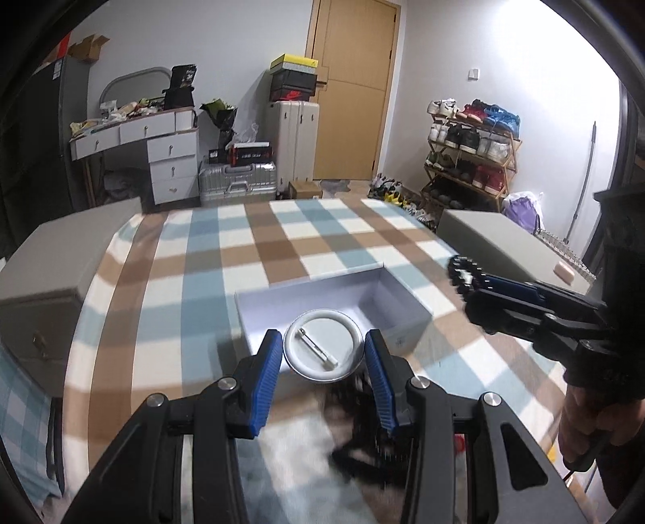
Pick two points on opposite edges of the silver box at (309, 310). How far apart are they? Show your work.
Real size ≈ 20.0 cm
Edges: (237, 310), (429, 311)
Apparent size = √((429 - 237)² + (311 - 310)²) = 192 px
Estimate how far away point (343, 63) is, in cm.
162.2
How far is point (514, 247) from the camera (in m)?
0.463
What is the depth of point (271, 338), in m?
0.109
